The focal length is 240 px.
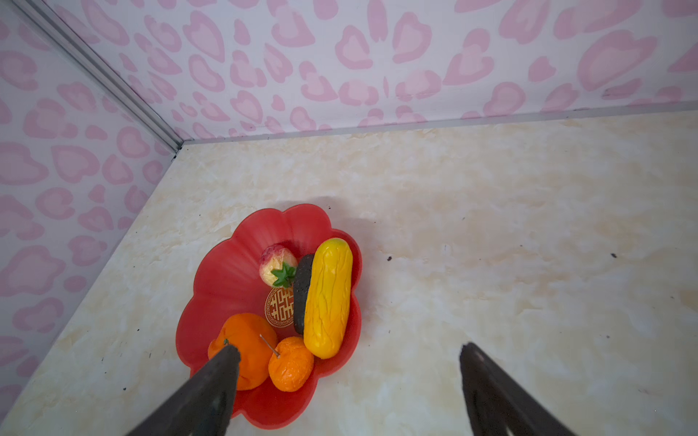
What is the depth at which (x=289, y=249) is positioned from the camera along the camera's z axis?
38.0 centimetres

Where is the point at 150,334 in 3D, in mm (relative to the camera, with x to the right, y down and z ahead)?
(-310, 172, 387)

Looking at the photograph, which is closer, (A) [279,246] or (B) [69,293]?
(A) [279,246]

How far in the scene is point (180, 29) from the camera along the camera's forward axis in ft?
1.402

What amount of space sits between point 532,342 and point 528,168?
0.219 metres

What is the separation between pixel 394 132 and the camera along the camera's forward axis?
45.1 centimetres

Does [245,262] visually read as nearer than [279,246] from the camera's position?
No

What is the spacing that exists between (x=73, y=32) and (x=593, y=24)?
0.868 metres

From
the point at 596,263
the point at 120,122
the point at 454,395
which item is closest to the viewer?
the point at 454,395

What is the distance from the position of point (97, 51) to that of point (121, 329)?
0.526m

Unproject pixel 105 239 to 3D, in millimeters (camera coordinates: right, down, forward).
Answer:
(-559, 45, 567)

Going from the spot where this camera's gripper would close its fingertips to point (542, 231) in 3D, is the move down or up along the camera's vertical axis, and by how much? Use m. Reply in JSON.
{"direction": "up", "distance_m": 0.035}

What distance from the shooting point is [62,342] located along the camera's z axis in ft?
1.410

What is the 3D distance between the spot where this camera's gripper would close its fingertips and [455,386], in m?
0.225

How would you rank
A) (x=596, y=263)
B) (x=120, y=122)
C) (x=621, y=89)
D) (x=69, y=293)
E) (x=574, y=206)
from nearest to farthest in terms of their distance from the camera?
1. (x=596, y=263)
2. (x=574, y=206)
3. (x=621, y=89)
4. (x=69, y=293)
5. (x=120, y=122)

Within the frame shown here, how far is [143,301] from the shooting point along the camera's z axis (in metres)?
0.423

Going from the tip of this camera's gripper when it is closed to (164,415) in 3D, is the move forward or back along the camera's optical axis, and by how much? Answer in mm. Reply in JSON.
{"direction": "back", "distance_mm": 32}

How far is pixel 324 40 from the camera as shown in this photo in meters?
0.390

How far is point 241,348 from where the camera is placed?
255 millimetres

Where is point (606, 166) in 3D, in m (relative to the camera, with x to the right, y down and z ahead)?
(0.337, -0.063, 0.317)

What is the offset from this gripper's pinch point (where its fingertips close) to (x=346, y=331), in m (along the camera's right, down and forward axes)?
(0.001, 0.066, 0.175)

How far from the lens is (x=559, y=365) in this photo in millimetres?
239

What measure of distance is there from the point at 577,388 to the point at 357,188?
333 millimetres

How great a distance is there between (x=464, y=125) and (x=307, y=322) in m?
0.382

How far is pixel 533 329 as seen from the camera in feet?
0.845

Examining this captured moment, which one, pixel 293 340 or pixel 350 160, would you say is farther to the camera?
pixel 350 160

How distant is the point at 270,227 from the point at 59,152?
1.624ft
